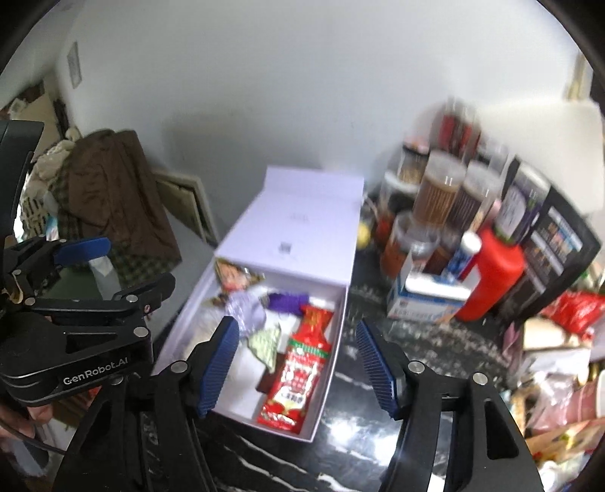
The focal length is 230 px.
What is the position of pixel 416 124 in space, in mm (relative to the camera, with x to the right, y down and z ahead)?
(237, -268, 366)

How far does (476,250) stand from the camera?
0.260 metres

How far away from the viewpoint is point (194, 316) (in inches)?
12.89

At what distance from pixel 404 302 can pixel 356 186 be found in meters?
0.269

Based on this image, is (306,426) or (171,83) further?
(171,83)

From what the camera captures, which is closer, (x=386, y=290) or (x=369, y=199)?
(x=386, y=290)

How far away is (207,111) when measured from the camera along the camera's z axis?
57.7 centimetres

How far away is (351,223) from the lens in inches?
16.54

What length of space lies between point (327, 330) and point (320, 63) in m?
0.516

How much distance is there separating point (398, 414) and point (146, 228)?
0.936 metres

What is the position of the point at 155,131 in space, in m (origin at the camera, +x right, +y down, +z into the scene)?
(-0.607, -0.535, 0.744)

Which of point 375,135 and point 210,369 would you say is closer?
point 210,369

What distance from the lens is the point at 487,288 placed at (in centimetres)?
26.7

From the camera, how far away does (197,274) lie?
2.532ft

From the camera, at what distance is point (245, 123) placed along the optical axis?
557 millimetres

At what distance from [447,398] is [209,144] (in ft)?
2.708

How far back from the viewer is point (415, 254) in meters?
0.326
